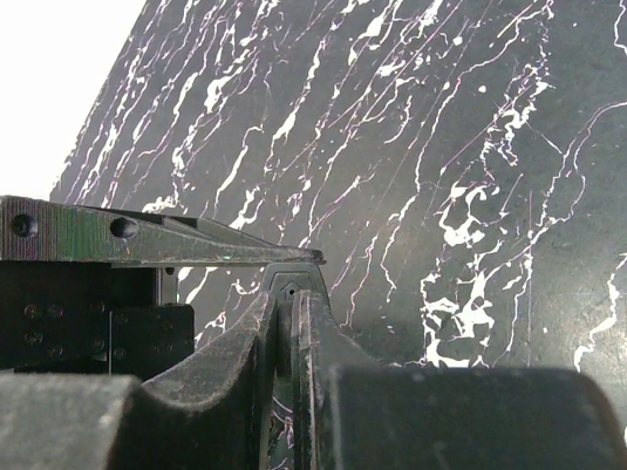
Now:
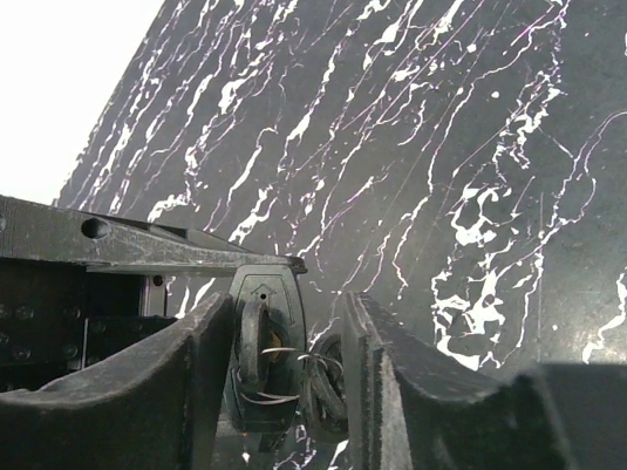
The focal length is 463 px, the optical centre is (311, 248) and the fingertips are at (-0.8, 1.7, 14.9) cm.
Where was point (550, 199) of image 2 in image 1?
[539, 198]
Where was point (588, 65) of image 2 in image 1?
[577, 56]
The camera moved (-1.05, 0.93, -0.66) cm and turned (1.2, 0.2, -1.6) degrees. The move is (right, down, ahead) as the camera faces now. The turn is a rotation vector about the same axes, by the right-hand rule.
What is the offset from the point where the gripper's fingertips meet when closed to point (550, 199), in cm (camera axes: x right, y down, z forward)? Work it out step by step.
In image 1: (539, 198)
Lens distortion: small
With the camera's turn undone = (539, 198) rotated by (-1.2, -0.2, 1.6) degrees = (538, 214)
Shift in y = 214 - 199 = 15 px
Pixels from centre = 214 - 248 = -34 px
Depth = (focal length * move down - pixels from centre * move ahead) / shift = (463 * 0.93 - (-34) * (-0.66)) / 15 = (430.59 - 22.44) / 15 = 408.15 / 15 = 27.2 cm
Right of the camera = (x - centre x) * depth / focal length = (550 - 311) * 27.2 / 463 = 14.0 cm
Down from the camera = (y - centre y) * depth / focal length = (199 - 248) * 27.2 / 463 = -2.9 cm
Offset = (right, down, depth) - fingertips = (14.0, -2.9, 27.2) - (-0.8, 1.7, 14.9) = (14.8, -4.6, 12.3) cm
Between the fingers? no
